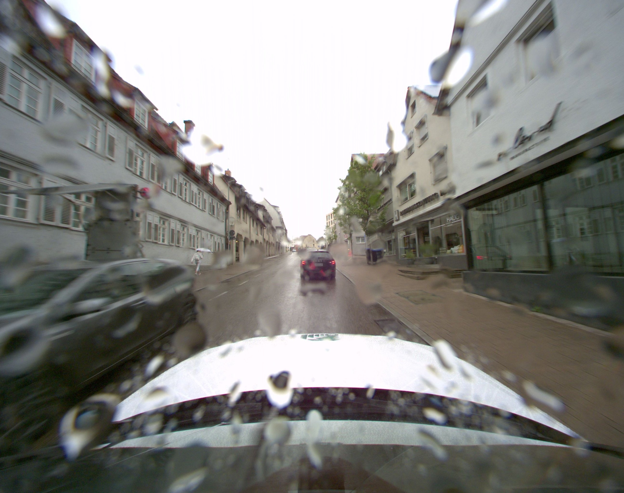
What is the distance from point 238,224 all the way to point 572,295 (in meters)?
26.5

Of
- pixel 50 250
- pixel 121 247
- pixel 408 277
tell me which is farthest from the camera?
pixel 408 277

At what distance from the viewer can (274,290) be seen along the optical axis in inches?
333

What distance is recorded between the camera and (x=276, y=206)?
64.3m

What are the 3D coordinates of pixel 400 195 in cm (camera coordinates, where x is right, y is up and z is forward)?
(623, 361, 1722)

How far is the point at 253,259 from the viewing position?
116 feet

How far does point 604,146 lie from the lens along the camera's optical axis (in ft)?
11.5

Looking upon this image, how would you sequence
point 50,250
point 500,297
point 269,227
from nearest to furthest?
point 500,297
point 50,250
point 269,227

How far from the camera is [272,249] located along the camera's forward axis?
56.8 m

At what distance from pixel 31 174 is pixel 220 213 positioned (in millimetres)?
14567

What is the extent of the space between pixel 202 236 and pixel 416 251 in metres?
15.1

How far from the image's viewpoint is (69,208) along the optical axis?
24.6 feet

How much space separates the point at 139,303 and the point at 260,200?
201ft

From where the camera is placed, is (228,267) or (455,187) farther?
(228,267)

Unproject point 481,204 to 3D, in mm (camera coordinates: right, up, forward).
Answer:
(4445, 1095, 6283)

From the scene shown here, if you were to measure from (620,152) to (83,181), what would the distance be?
45.5 ft

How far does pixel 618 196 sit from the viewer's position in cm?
703

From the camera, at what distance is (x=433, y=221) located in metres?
13.4

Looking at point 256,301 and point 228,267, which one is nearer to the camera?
point 256,301

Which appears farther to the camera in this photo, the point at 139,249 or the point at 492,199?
the point at 139,249

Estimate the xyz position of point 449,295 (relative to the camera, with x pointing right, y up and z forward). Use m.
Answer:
(3.67, -1.36, 6.44)

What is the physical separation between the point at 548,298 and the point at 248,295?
749 cm

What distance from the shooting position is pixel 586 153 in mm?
3715
